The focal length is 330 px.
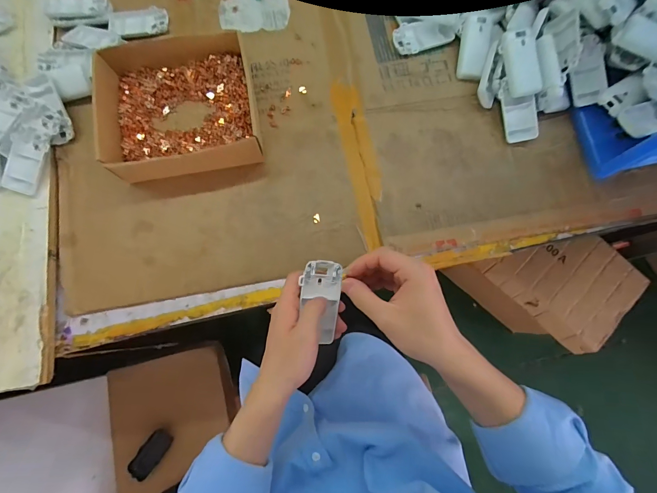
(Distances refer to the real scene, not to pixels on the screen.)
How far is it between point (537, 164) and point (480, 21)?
0.742ft

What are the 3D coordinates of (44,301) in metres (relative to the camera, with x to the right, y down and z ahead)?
(-0.386, 0.074, 0.439)

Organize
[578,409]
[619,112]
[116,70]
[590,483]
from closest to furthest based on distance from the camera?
[590,483] < [619,112] < [116,70] < [578,409]

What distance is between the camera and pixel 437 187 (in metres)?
0.49

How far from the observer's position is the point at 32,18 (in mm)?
546

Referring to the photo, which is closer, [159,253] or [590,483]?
[590,483]

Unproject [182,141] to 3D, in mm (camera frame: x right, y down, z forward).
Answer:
(-213, -153, 481)

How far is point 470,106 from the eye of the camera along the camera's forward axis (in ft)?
1.67

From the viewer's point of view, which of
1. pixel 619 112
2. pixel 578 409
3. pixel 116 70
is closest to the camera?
pixel 619 112

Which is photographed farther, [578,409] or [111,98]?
[578,409]

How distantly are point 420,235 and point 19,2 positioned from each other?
76.2cm

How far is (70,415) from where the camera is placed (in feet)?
2.17

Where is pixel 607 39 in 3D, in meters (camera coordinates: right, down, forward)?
(0.380, -0.282, 0.468)

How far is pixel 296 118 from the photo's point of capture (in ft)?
1.67

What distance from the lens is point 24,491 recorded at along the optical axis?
0.54 m

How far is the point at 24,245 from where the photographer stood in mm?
454

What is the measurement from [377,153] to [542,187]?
0.819 feet

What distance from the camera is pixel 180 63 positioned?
0.50 meters

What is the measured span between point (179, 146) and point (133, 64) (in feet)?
0.47

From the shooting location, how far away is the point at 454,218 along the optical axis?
481 millimetres

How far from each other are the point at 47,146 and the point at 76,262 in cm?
17.5

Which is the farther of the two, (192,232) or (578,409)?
(578,409)

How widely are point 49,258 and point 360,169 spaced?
45.9cm
